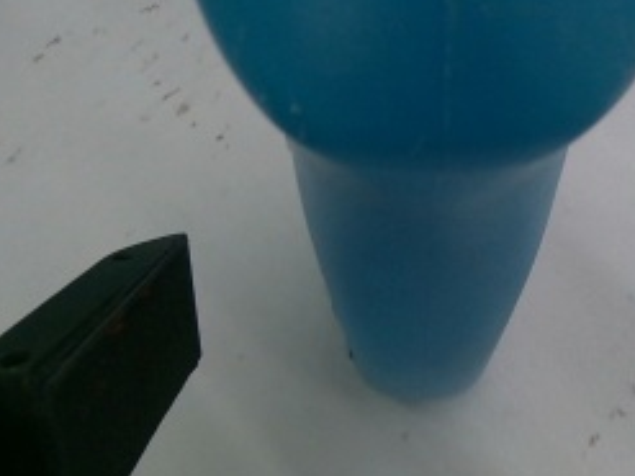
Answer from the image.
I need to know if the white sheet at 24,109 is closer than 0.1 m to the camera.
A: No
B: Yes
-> A: No
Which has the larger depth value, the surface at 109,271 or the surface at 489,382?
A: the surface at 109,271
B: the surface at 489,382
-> B: the surface at 489,382
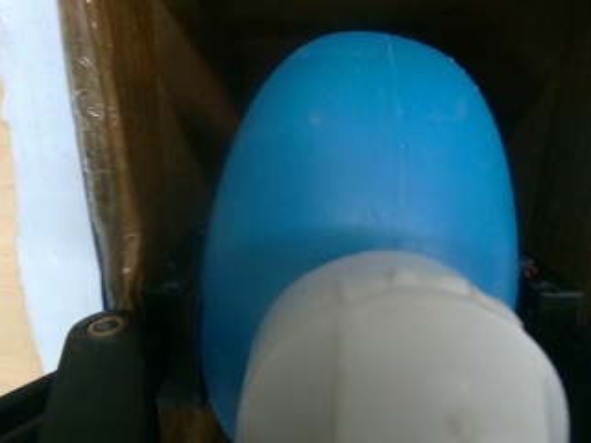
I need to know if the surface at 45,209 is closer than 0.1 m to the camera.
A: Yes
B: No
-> B: No
